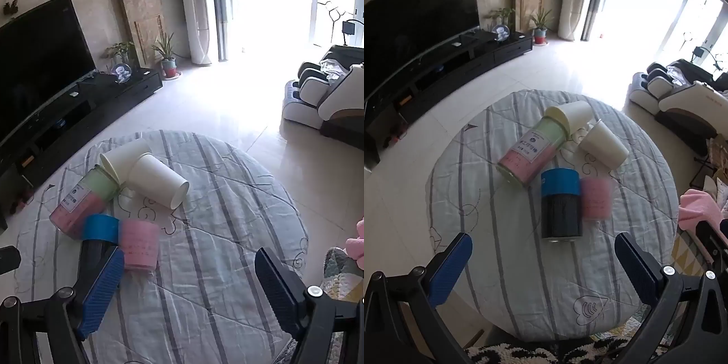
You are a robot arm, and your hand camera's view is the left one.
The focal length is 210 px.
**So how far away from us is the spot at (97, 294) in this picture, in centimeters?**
around 7.8 cm

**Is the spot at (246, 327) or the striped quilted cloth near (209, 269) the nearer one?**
the spot at (246, 327)

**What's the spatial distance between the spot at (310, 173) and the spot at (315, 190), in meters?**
around 0.144 m

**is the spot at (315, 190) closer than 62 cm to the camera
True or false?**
false

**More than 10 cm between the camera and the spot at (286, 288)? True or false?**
false

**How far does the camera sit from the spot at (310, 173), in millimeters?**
around 1227 mm

